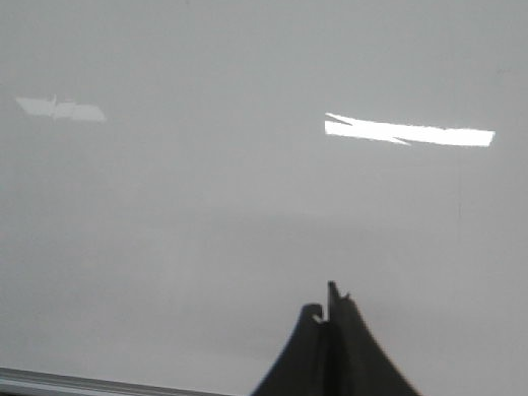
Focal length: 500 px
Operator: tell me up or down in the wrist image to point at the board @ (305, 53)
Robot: up
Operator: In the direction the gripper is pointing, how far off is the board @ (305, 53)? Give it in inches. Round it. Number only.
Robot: 10
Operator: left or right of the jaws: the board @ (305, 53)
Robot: left
